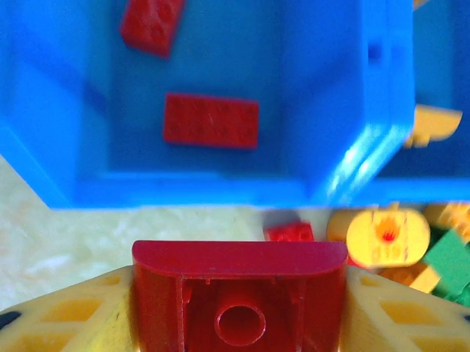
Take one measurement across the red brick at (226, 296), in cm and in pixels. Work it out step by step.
Physical size ≈ 5.4 cm
Endpoints: (132, 296), (346, 296)
Size in the image = 346 - 132 = 214 px
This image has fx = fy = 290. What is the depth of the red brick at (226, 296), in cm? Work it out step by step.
Distance from the camera = focal length · physical size / size in the image = 290 · 5.4 / 214 = 7.3 cm
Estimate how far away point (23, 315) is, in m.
0.06
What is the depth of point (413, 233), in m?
0.20
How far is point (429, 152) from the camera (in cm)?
23.7
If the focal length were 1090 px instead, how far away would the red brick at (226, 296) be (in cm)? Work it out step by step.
Distance from the camera = focal length · physical size / size in the image = 1090 · 5.4 / 214 = 27.5 cm
